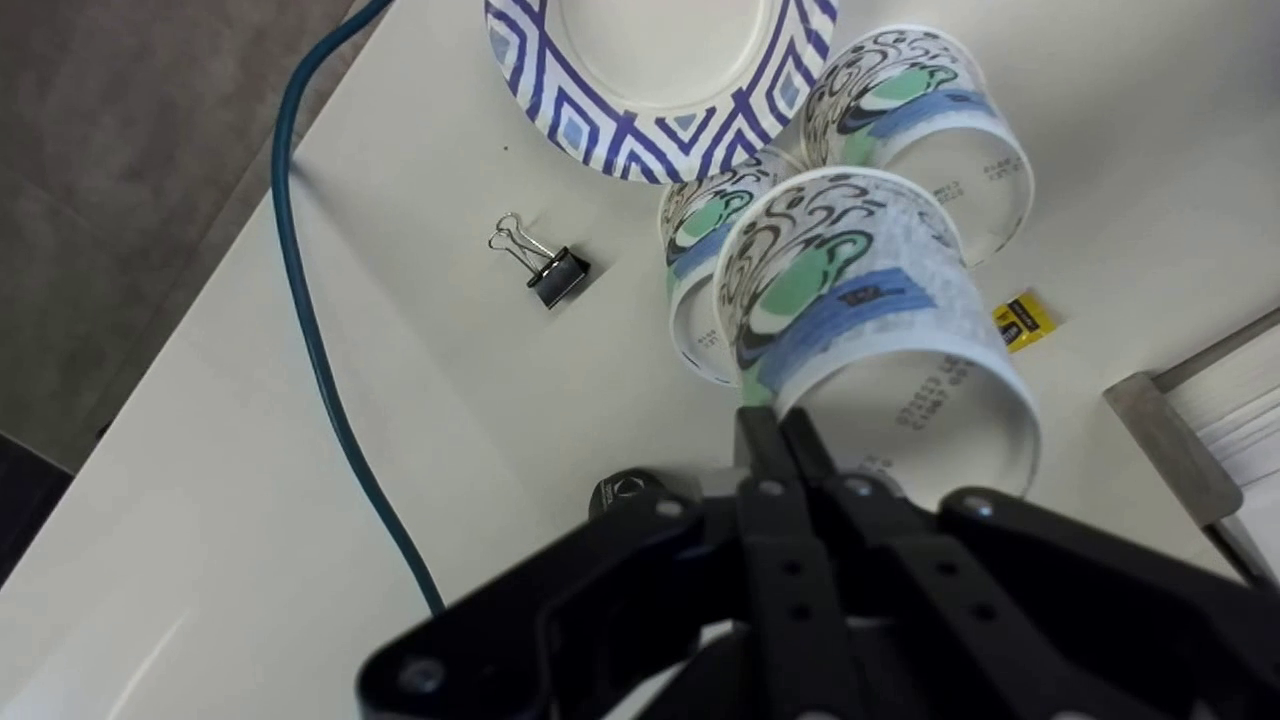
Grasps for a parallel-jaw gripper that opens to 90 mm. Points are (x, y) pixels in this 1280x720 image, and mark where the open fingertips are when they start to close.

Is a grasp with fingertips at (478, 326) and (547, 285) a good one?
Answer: No

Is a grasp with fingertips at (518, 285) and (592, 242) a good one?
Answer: Yes

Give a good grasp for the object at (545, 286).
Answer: [[513, 280], [587, 234]]

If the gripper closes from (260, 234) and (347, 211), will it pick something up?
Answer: No

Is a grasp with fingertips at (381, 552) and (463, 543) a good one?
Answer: No

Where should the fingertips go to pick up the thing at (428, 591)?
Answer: [[317, 401], [387, 384]]

